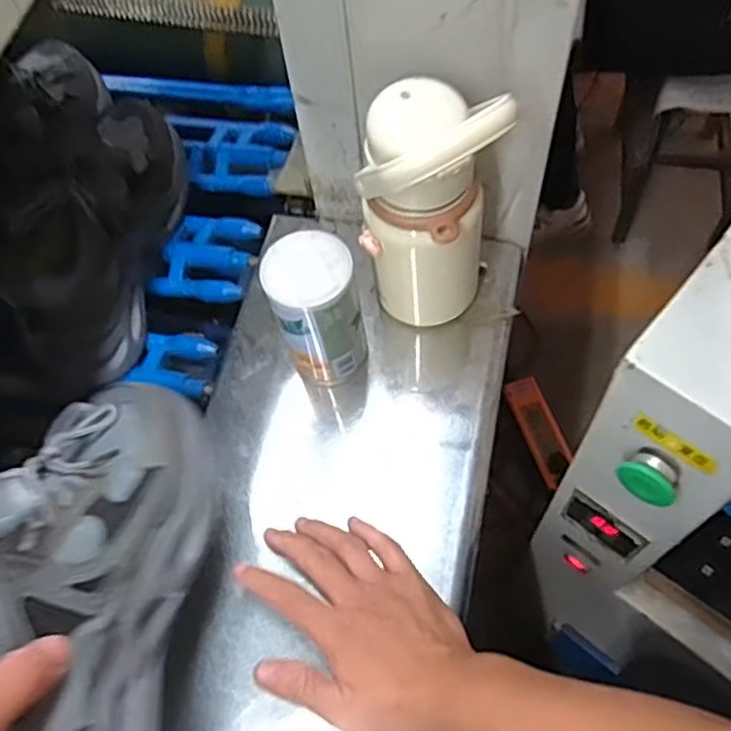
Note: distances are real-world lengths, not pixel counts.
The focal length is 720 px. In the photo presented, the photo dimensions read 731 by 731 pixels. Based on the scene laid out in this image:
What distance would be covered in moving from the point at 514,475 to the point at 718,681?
598 mm

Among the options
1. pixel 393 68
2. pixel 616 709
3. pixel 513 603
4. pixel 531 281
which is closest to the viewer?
pixel 616 709

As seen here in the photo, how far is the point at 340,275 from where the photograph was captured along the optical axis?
500 millimetres

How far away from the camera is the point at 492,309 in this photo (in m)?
0.614

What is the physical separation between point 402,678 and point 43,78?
0.667 metres

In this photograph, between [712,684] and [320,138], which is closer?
[320,138]

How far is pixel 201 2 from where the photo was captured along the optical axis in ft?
3.029

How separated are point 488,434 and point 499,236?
7.39 inches

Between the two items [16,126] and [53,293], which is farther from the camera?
[16,126]

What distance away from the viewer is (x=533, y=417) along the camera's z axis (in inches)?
51.23

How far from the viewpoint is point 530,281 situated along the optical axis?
1438mm

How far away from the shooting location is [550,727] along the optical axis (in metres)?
0.375

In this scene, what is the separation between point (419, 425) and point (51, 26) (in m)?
0.754

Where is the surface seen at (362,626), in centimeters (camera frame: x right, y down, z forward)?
(-0.2, 17.0, 46.5)

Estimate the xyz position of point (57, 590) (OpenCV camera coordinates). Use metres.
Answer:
(-0.157, 0.115, 0.369)

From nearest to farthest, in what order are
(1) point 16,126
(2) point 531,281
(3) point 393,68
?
(3) point 393,68
(1) point 16,126
(2) point 531,281

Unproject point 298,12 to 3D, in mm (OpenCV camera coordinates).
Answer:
(-45, -239, 490)

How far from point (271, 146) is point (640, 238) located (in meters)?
1.004

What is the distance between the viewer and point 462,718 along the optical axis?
1.357ft

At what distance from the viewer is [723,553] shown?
2.176 ft

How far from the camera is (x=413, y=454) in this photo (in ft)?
3.437

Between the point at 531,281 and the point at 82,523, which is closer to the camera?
the point at 82,523

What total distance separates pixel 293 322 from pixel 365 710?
10.25 inches
